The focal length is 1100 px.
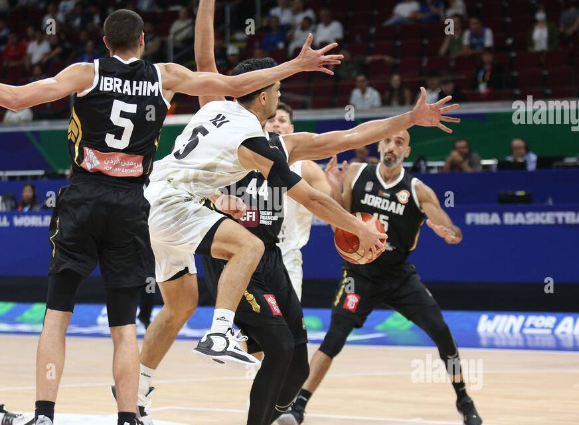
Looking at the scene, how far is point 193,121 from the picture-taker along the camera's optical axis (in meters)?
6.28

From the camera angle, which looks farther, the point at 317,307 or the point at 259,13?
the point at 259,13

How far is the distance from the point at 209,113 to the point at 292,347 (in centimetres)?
141

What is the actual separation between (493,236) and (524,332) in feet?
4.18

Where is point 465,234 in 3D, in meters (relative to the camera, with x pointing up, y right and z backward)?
(-0.28, 2.26, -14.22)

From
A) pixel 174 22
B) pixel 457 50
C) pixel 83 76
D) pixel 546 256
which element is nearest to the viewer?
pixel 83 76

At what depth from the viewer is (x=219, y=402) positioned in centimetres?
883

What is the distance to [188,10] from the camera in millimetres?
20778

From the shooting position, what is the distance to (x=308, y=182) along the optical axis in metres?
8.08

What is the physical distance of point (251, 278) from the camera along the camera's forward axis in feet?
19.9

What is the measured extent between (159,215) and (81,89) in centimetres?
96

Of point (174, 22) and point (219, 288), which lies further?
point (174, 22)

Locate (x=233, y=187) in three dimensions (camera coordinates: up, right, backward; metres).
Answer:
(0.15, -0.34, -6.68)

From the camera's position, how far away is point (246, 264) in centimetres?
584

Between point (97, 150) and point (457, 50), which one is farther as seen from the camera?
point (457, 50)

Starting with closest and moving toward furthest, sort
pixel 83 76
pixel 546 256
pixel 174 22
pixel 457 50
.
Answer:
pixel 83 76, pixel 546 256, pixel 457 50, pixel 174 22

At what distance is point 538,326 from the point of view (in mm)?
13877

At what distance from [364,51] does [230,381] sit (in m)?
9.34

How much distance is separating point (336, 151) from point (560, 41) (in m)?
11.2

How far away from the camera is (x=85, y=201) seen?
215 inches

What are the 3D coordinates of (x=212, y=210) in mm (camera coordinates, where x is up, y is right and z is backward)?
(11, -425, -6084)

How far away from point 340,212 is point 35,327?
10408 millimetres

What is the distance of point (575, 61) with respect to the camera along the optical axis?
16.4 meters
